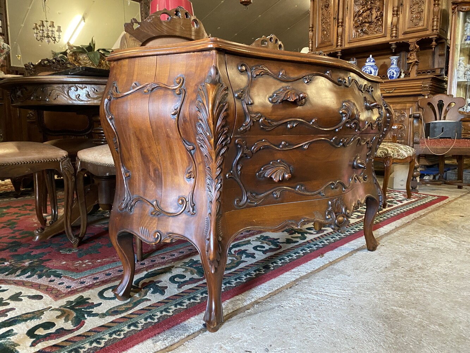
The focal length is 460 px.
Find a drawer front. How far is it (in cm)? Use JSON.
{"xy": [301, 99], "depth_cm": 168.1}
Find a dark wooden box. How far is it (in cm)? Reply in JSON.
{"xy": [444, 129], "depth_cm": 450.0}
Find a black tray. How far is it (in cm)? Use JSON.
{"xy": [84, 72], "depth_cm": 229.8}
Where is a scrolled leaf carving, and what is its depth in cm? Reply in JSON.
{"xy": [213, 156], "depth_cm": 151.7}
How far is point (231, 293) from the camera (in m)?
1.859
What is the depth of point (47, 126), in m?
3.617
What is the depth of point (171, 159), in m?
1.621
